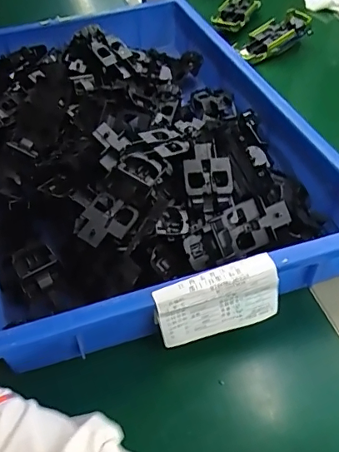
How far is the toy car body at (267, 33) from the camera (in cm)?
78.1
